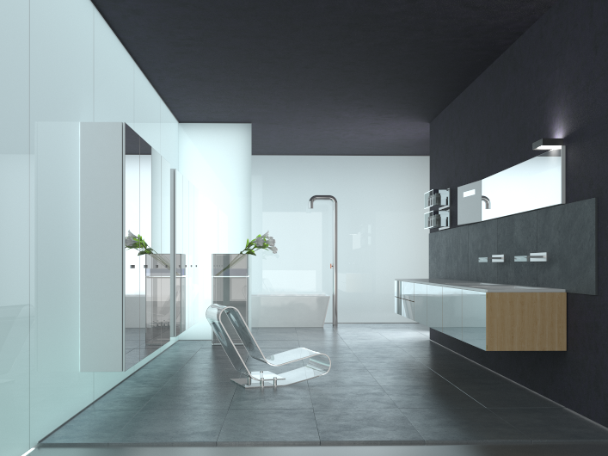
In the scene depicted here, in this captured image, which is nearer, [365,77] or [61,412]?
[61,412]

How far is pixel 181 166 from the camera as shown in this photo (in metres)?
13.3

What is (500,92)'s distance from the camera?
9.11 meters

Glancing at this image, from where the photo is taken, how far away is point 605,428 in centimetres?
601

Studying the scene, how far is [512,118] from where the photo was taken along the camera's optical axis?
8652 millimetres

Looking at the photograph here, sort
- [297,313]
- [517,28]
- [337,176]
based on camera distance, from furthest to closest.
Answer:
1. [337,176]
2. [297,313]
3. [517,28]

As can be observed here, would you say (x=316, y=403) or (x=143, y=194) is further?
(x=143, y=194)

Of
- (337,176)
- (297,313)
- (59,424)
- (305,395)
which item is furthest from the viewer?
(337,176)

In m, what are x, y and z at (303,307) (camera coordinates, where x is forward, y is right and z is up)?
(15.88, -0.02, -1.66)

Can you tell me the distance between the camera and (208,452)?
5.33 meters

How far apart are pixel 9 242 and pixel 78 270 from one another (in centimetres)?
172

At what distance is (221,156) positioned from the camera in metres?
13.3

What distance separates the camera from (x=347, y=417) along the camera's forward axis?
6445 mm

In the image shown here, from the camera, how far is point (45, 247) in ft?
18.9

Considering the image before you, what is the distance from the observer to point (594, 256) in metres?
6.27

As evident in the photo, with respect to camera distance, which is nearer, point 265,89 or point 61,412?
point 61,412

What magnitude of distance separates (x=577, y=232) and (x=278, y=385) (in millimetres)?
3446

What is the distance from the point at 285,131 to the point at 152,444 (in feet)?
30.7

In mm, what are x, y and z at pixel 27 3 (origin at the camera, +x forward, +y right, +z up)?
(5436, -1944, 1576)

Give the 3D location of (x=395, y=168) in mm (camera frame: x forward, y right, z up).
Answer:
(17279, 2056, 1343)

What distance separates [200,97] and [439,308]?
194 inches

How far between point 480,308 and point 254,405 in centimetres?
229

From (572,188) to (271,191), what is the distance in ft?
35.5
